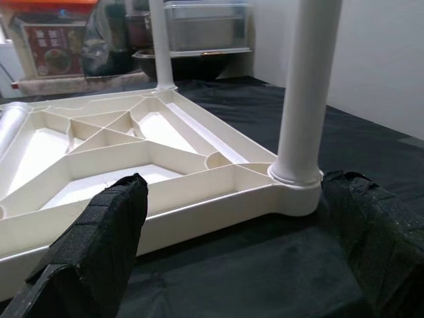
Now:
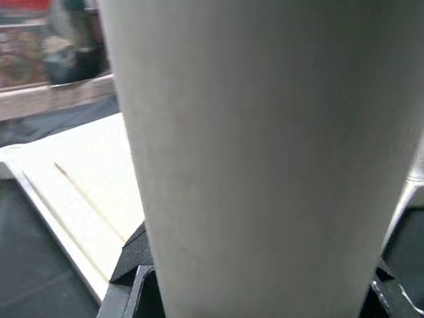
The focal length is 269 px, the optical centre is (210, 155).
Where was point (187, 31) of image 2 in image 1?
out of view
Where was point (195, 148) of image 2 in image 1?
out of view
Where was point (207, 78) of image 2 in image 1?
out of view
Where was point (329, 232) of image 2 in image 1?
out of view
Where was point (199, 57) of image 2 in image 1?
out of view
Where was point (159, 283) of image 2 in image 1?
out of view
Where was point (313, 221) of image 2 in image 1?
out of view
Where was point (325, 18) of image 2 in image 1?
out of view
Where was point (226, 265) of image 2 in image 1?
out of view
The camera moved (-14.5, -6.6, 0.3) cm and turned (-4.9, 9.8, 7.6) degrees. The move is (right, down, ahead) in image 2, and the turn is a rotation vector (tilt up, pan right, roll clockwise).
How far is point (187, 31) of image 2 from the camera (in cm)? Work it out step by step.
In image 1: out of view, so can't triangulate
Estimated depth ≈ 4.0 cm
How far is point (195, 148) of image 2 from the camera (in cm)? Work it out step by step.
In image 1: out of view, so can't triangulate
Estimated depth ≈ 4.7 cm
